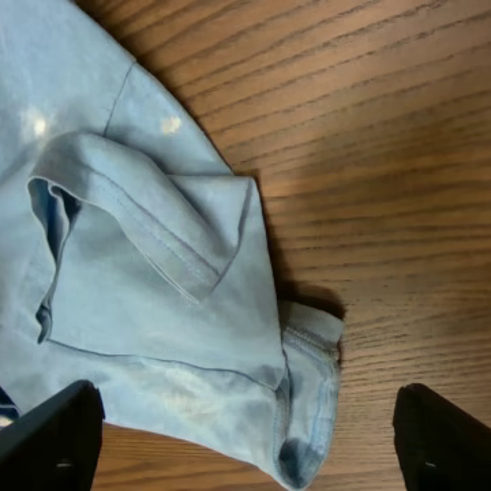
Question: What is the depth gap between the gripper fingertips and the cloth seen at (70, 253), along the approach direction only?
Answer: The along-axis distance from the fingertips to the cloth seen at (70, 253) works out to 11.1cm.

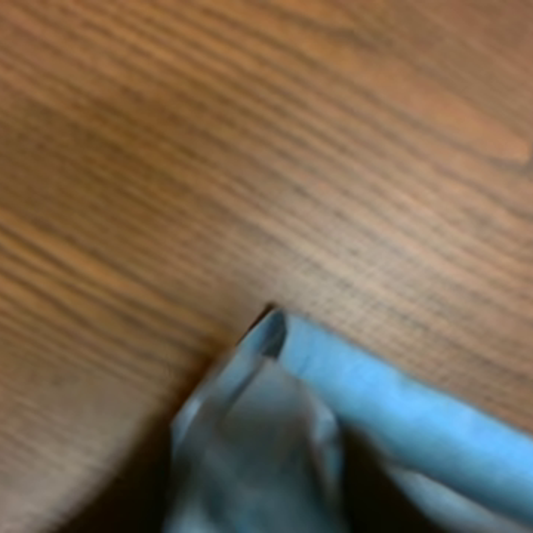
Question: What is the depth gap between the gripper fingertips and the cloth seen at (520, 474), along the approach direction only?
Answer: The along-axis distance from the fingertips to the cloth works out to 6.5cm.

